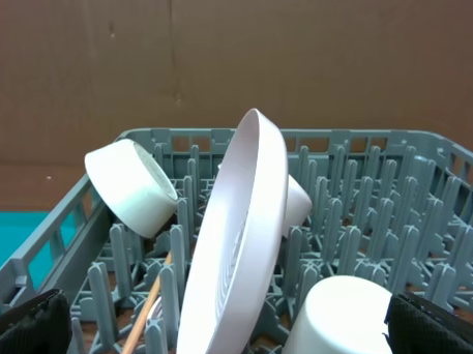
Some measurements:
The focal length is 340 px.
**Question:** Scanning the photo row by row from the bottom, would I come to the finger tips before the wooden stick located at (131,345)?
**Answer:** No

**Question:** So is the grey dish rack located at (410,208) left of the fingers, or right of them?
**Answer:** Right

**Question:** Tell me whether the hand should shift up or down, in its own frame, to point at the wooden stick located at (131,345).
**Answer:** Down

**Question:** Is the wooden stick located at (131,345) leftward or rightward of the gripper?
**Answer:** Left

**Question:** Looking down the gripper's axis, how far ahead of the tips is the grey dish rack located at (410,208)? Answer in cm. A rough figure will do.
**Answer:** ~30 cm

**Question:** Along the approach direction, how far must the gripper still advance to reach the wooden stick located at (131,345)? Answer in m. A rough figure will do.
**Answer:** ~0.10 m

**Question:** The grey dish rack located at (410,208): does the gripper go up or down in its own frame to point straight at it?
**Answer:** Down

